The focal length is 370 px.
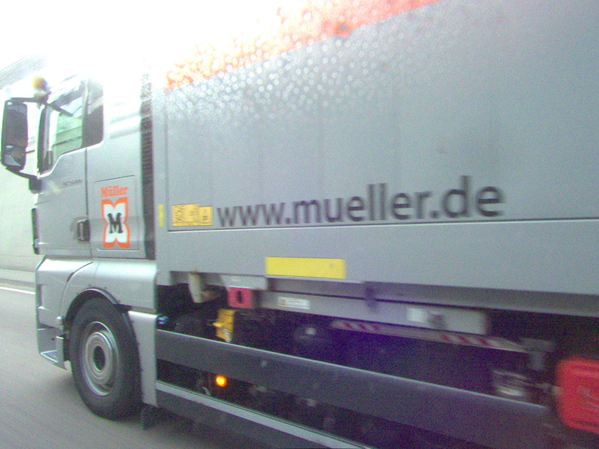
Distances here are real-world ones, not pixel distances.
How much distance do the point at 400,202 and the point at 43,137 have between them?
375 cm

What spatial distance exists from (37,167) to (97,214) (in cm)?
131

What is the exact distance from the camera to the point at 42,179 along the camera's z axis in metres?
3.79

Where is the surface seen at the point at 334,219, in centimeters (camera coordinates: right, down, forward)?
(18, -2, 183)

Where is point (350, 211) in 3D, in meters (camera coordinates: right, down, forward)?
(0.26, -0.06, 1.81)

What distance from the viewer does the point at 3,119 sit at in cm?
350

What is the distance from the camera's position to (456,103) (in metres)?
1.34

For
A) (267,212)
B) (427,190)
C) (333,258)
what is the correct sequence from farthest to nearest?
1. (267,212)
2. (333,258)
3. (427,190)

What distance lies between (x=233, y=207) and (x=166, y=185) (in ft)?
2.05

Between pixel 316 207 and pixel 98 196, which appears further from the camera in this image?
pixel 98 196

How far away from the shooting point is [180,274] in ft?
7.94

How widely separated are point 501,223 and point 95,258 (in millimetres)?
3047

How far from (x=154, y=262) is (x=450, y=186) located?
2.00 m

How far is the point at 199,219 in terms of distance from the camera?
235 centimetres

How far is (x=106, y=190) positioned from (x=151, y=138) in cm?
69

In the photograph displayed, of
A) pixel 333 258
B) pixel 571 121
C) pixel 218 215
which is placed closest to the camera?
pixel 571 121

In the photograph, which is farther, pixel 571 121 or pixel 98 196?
pixel 98 196

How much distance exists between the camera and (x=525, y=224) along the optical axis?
1251 mm

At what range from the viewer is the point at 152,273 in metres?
2.63

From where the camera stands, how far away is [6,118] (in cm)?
353

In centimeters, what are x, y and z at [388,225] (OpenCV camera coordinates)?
(36, 0, 147)

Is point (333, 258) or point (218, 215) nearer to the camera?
point (333, 258)

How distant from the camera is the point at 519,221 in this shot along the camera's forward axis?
1.23 meters
